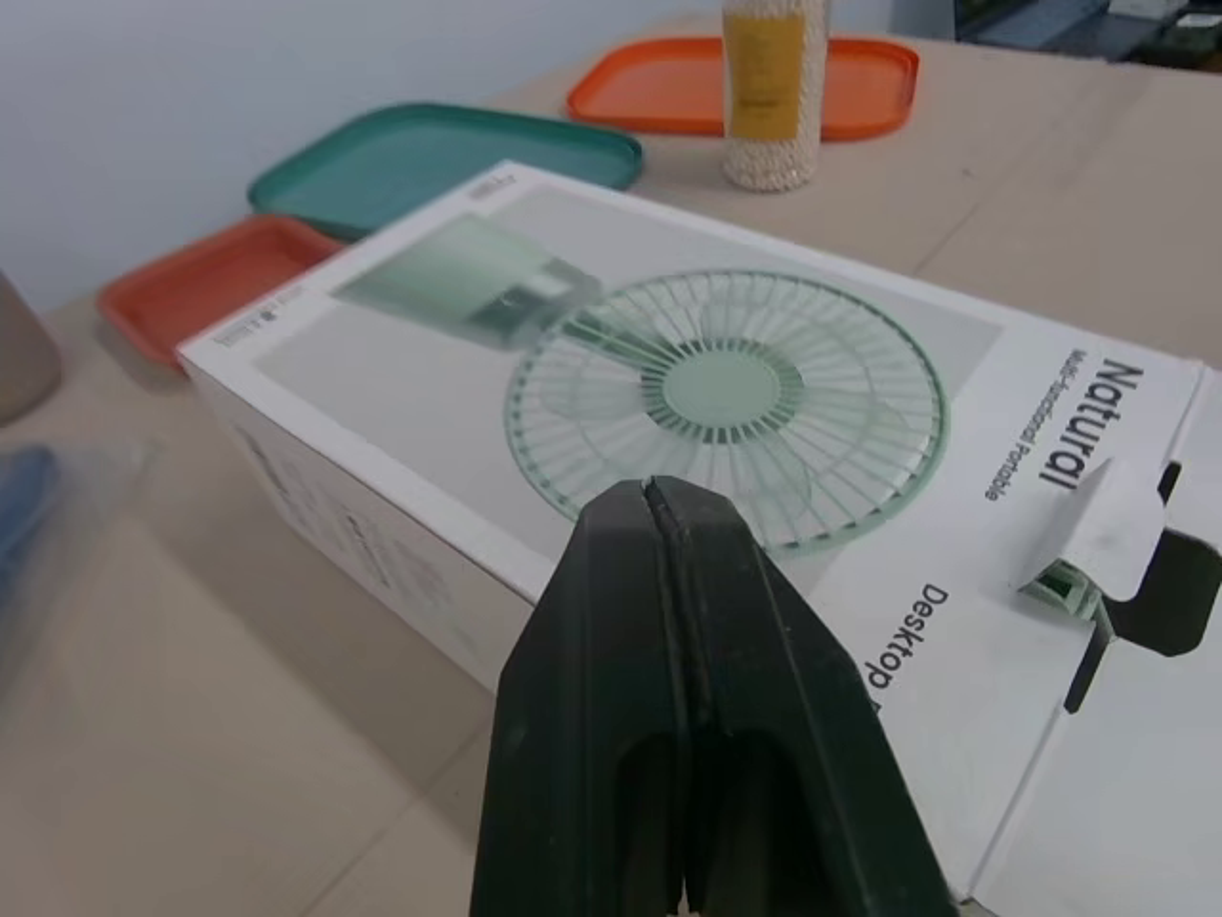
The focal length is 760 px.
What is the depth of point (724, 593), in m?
0.068
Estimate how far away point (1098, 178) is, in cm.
42.4
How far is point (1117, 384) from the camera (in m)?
0.185
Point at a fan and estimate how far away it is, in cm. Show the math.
Pixel: (770, 390)
Edge pixels: (518, 368), (941, 443)
Span in the image = sqrt((941 - 518)^2 + (443 - 368)^2) = 430 px
Real span ≈ 11.1 cm
Depth = focal length * real span / span in the image = 760 * 11.1 / 430 = 19.6 cm
